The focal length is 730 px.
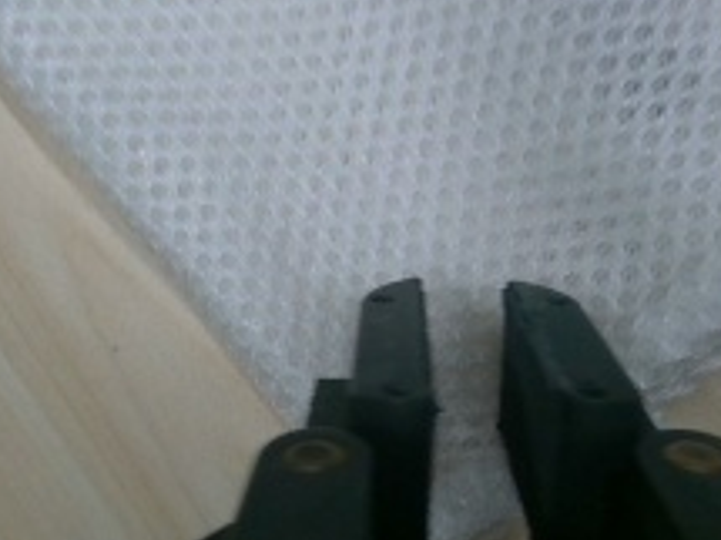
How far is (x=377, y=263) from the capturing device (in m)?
0.101

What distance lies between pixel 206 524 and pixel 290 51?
79 millimetres

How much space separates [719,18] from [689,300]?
0.037 m

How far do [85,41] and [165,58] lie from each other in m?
0.014

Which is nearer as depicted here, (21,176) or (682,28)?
(682,28)

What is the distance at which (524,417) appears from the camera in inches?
3.29

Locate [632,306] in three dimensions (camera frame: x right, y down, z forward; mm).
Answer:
(36, 5, 94)

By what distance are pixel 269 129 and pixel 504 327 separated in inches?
1.72

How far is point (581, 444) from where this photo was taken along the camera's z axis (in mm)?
71

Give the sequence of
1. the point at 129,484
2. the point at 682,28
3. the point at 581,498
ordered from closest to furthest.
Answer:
the point at 581,498, the point at 682,28, the point at 129,484

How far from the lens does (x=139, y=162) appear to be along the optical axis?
113 mm

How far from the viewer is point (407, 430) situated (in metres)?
0.072

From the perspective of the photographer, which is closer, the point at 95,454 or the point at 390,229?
the point at 390,229

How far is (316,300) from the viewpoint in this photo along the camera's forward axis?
0.101 meters

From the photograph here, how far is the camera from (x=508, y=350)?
0.299 feet

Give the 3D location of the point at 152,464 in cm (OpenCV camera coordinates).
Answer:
(-3.6, 3.4, 12.7)

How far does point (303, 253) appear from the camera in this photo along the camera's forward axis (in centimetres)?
10.2

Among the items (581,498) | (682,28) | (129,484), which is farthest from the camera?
(129,484)

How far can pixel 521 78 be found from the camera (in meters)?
0.098

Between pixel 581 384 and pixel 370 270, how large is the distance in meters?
0.037

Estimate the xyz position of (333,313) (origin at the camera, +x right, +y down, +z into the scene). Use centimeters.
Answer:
(-0.3, 0.6, 10.1)
